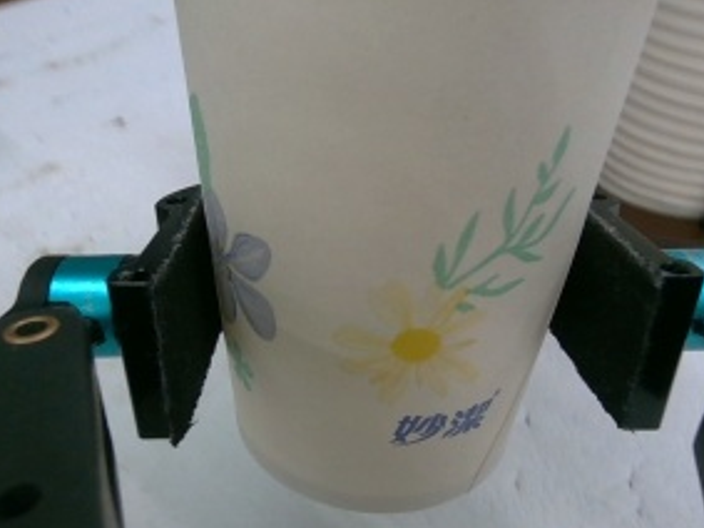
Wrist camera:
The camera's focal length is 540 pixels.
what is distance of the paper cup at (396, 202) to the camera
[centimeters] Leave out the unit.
5.8
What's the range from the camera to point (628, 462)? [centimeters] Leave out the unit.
14.1
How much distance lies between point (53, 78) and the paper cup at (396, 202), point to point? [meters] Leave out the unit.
0.379
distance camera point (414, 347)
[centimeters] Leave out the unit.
7.1
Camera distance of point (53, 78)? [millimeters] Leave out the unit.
353
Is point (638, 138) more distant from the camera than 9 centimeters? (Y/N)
Y
